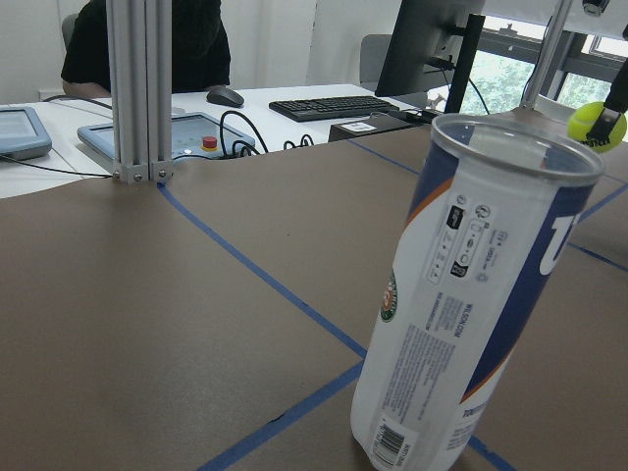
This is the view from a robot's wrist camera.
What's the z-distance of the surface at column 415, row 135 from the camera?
936 millimetres
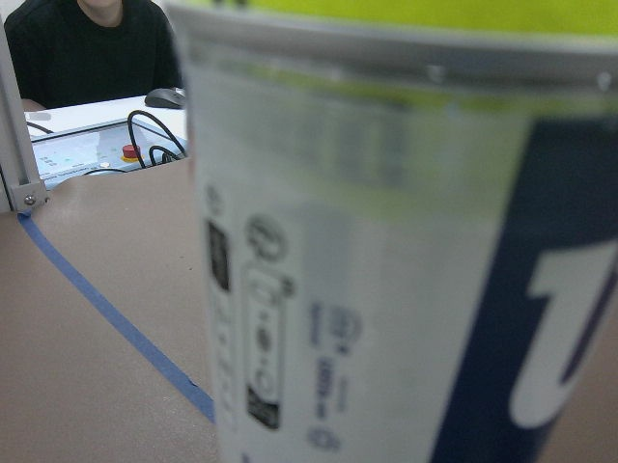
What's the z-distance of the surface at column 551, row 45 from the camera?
108 millimetres
